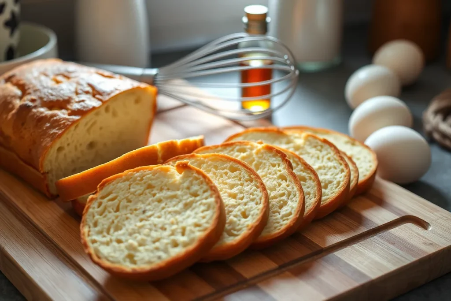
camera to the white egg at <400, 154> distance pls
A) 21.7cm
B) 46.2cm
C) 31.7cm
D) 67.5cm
D
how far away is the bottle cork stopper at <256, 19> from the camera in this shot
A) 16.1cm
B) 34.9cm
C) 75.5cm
C
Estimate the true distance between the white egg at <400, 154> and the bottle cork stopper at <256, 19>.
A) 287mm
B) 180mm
B
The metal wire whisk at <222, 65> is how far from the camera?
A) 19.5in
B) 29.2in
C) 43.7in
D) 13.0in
B
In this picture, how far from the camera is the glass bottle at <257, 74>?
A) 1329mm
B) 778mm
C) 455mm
B
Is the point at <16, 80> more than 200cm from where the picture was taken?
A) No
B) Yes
A
